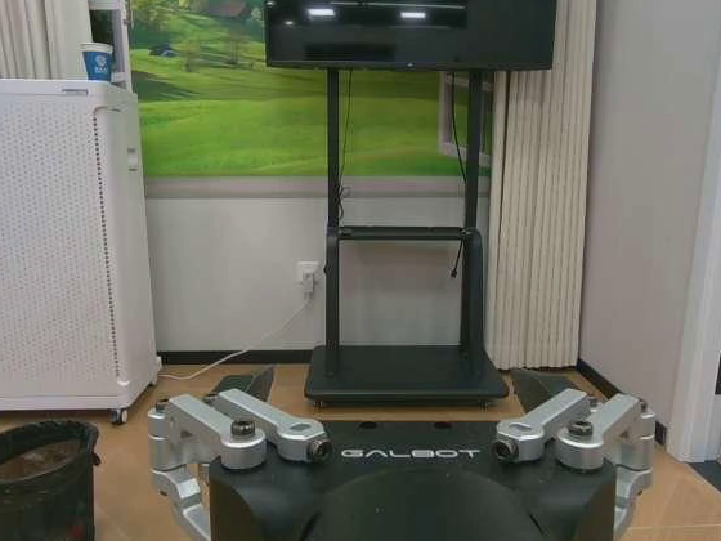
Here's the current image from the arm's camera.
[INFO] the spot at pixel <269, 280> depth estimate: 204 centimetres
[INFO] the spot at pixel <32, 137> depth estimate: 142 centimetres
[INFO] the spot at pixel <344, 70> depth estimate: 186 centimetres
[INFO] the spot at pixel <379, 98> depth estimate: 190 centimetres
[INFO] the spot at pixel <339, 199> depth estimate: 186 centimetres
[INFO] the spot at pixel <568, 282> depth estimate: 194 centimetres
